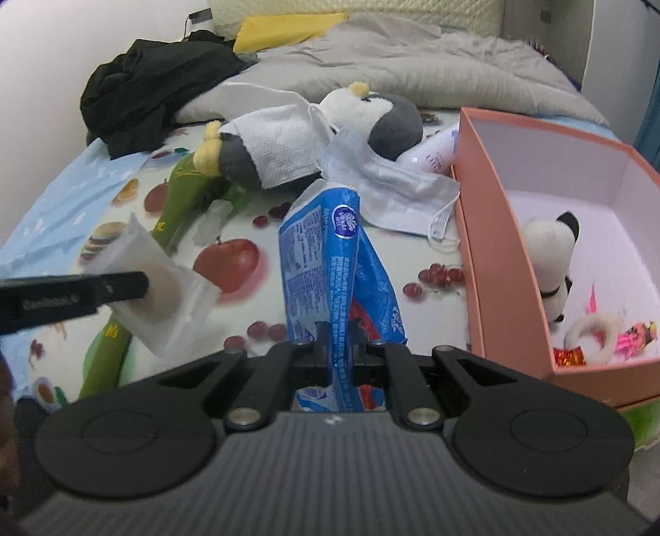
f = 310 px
How far from the camera would you say pixel [293, 112] is in m? Leave out the unit.
0.360

Length of the straight line joining the little panda toy @ [551, 252] and pixel [132, 224] in m? Leave out the unit.
0.320

Let me check the distance from pixel [390, 478] to pixel [308, 200]. Use m. Leave out the unit.
0.158

